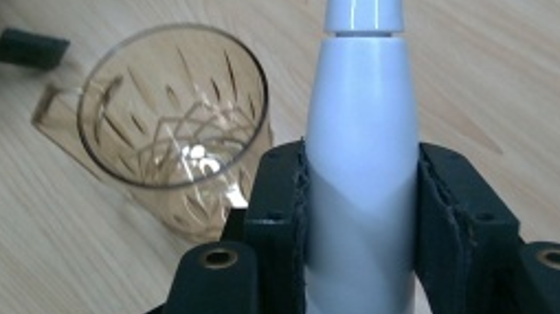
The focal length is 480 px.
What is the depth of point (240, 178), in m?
0.191
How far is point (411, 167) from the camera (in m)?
0.094
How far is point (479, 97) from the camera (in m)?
0.309
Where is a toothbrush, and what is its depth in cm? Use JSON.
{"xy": [361, 132], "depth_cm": 8.9}
